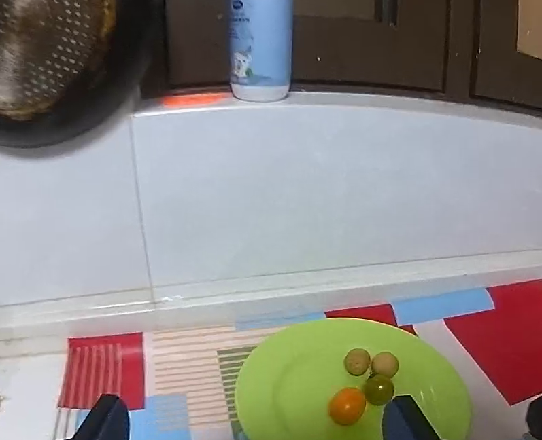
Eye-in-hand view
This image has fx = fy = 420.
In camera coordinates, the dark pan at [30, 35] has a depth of 27 centimetres.
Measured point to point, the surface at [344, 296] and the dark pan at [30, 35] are 42 centimetres apart.
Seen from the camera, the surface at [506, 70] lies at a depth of 50 centimetres.
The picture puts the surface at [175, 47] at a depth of 41 centimetres.
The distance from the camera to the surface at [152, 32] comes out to 33 centimetres.
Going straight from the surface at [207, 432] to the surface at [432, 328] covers 29 centimetres.
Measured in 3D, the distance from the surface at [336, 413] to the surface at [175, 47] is 39 centimetres.
